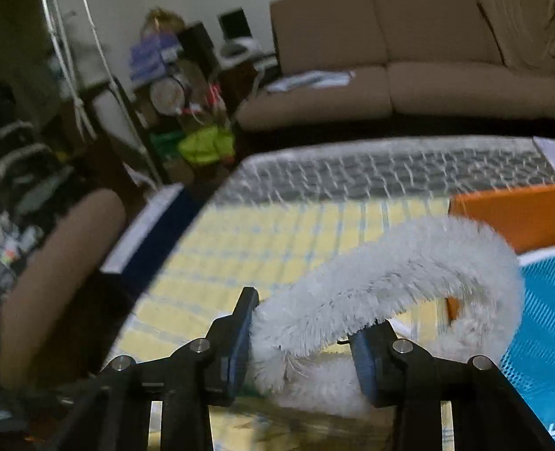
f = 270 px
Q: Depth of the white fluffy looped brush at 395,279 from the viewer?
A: Approximately 3.6 in
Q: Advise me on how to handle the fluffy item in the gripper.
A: Grip it gently but securely so the soft fibres aren't crushed or pulled.
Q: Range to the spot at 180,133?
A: Approximately 56.5 in
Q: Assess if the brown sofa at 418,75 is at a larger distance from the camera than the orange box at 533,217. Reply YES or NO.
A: YES
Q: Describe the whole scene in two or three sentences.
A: A dark gripper holds a fluffy white looped object above a table with a yellow checked cover. Brown cushioned seating stands behind the table and to the left. An orange and blue item sits at the right, and assorted clutter is piled in the back left corner.
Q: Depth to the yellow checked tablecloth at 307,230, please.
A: Approximately 13.7 in
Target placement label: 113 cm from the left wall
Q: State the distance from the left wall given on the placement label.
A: 113 cm
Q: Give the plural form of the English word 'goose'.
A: Geese
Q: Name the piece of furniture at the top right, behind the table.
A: A brown sofa
